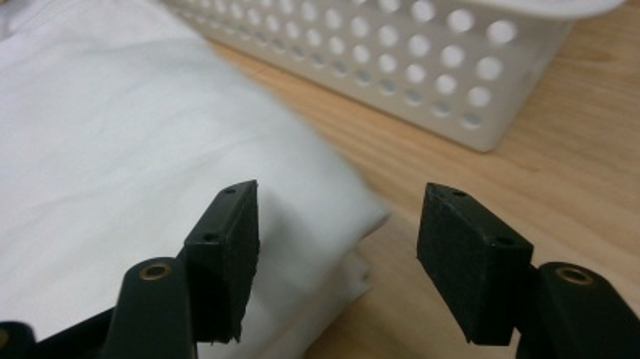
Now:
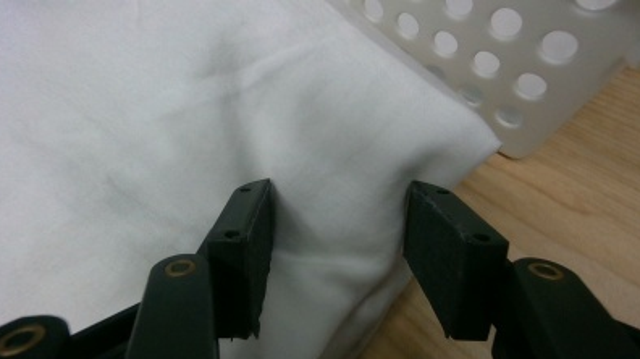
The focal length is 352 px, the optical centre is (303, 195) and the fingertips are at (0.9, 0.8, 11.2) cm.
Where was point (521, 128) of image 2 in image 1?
[481, 128]
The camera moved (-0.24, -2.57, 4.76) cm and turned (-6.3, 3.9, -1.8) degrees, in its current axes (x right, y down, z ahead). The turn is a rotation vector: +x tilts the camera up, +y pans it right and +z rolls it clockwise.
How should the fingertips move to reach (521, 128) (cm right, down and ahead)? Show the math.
Match in image 1: (481, 128)
Lens distortion: small
Corrected for the turn = (481, 128) rotated by (6.3, -3.9, 1.8) degrees = (459, 95)
Shift in x = 459 - 521 = -62 px
Pixels from centre = 459 - 303 = 156 px
Depth = (focal length * move right - pixels from centre * move ahead) / shift = (352 * (-0.24) - 156 * 4.76) / (-62) = (-84.48 - 742.56) / (-62) = -827.04 / (-62) = 13.3 cm
Right of the camera = (x - centre x) * depth / focal length = (521 - 303) * 13.3 / 352 = 8.2 cm
Down from the camera = (y - centre y) * depth / focal length = (128 - 195) * 13.3 / 352 = -2.5 cm
Offset = (right, down, depth) - fingertips = (8.2, -2.5, 13.3) - (0.9, 0.8, 11.2) = (7.3, -3.3, 2.1) cm
Between the fingers? no
